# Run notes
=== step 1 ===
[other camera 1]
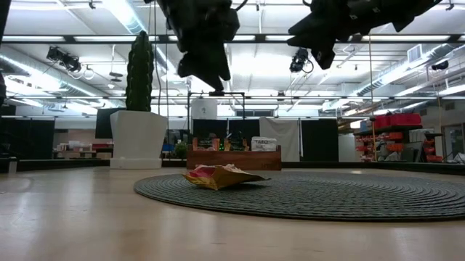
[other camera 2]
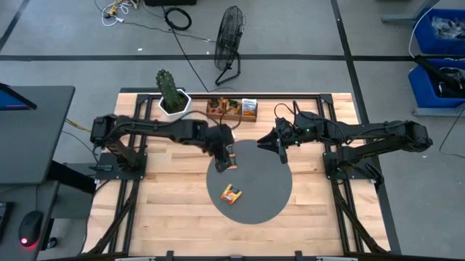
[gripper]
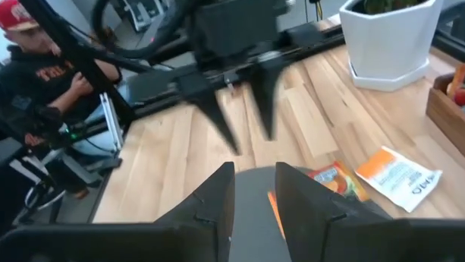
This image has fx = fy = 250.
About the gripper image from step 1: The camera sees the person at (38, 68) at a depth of 49.1 inches.
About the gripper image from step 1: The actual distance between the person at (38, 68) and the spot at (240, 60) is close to 57.4 inches.
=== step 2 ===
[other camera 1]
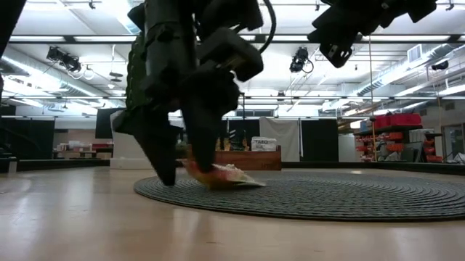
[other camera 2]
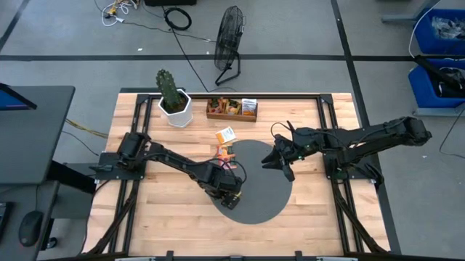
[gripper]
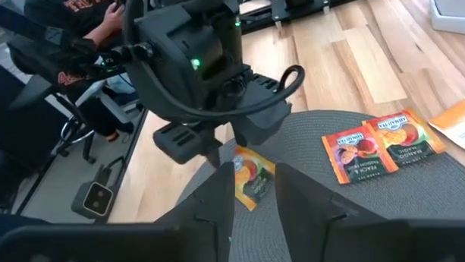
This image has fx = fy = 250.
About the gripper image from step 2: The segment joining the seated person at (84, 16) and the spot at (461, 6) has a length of 57.4 inches.
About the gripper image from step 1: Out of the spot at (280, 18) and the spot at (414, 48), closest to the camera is the spot at (280, 18).
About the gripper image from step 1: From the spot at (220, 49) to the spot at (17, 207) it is 97.0 inches.
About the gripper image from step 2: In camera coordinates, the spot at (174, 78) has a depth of 7.1 inches.
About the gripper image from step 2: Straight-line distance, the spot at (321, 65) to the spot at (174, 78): 13.4 inches.
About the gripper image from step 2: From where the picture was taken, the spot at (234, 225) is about 12.2 inches away.
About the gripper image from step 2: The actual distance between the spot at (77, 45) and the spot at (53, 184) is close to 62.4 inches.
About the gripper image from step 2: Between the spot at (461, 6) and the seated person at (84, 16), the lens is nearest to the spot at (461, 6).
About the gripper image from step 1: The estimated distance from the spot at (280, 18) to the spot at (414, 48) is 13.0 inches.
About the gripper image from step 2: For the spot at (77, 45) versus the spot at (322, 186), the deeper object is the spot at (77, 45).
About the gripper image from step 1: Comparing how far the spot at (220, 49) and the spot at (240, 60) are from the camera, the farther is the spot at (240, 60).
